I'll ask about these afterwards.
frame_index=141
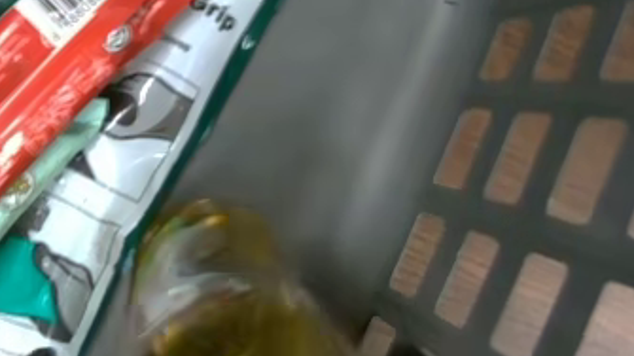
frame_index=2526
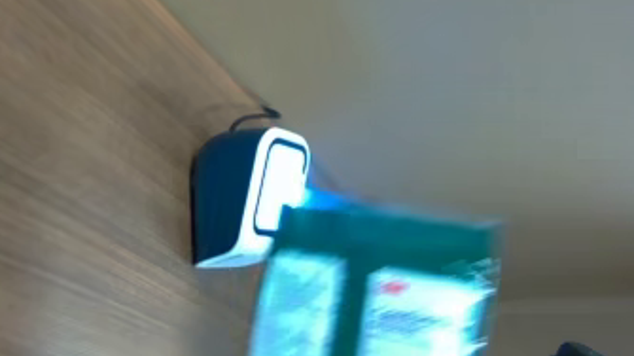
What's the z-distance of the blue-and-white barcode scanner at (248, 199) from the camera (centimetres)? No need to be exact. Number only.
50
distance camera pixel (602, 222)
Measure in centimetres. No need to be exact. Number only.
85
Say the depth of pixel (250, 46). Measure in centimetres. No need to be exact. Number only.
59
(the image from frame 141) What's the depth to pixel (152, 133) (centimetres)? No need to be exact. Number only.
17
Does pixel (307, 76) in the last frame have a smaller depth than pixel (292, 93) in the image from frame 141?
No.
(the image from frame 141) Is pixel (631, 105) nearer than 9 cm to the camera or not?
No.
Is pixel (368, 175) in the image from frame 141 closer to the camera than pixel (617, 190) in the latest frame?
Yes.
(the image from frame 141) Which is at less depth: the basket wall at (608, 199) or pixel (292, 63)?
basket wall at (608, 199)
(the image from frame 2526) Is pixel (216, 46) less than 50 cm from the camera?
No.
